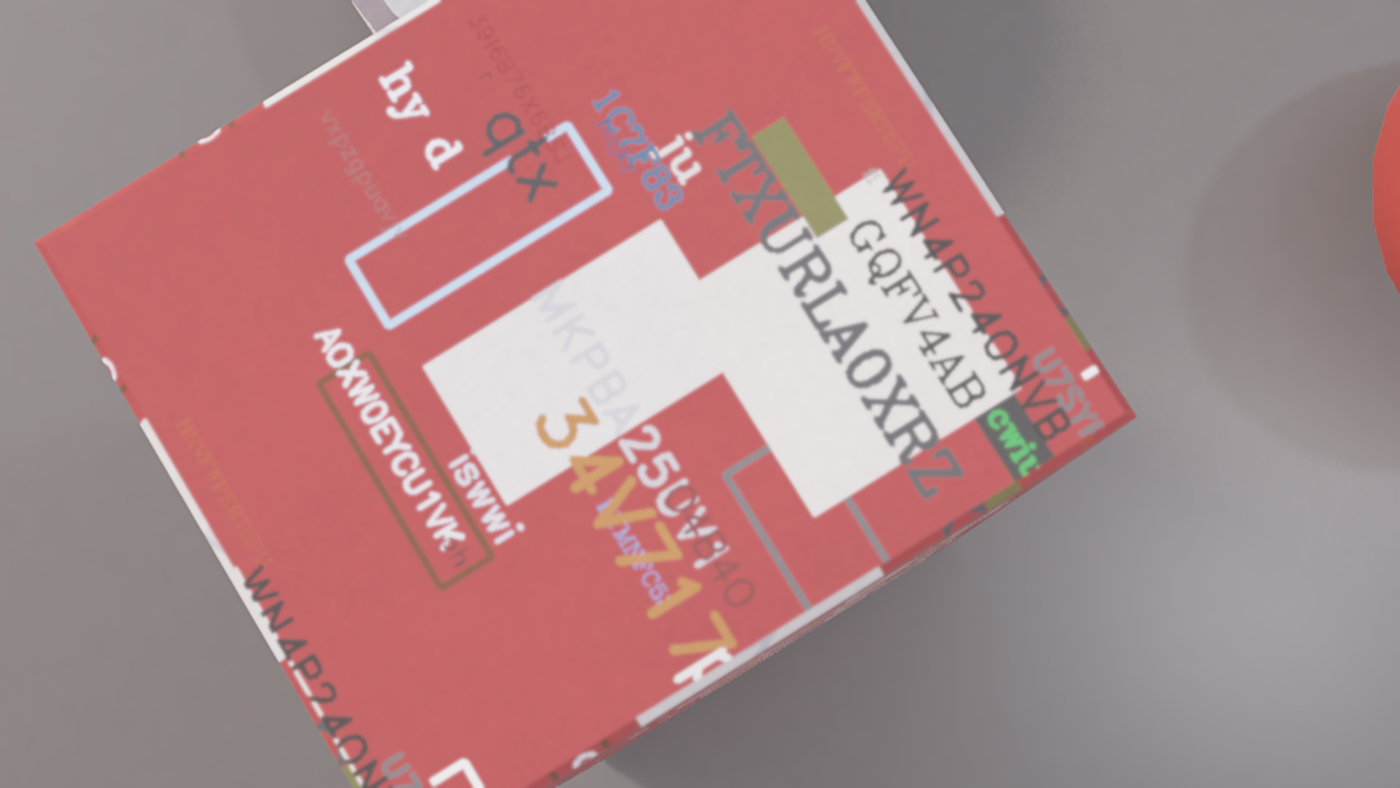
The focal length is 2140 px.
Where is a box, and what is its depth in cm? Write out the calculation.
Position in the image: (576, 363)
Endpoints: (221, 560), (942, 120)
Apparent size = sqrt((942 - 221)^2 + (560 - 120)^2) = 845 px
Physical size ≈ 7.1 cm
Depth = focal length * physical size / apparent size = 2140 * 7.1 / 845 = 18.0 cm
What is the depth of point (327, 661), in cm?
17.7
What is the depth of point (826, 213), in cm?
18.0
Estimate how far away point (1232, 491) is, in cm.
36.3
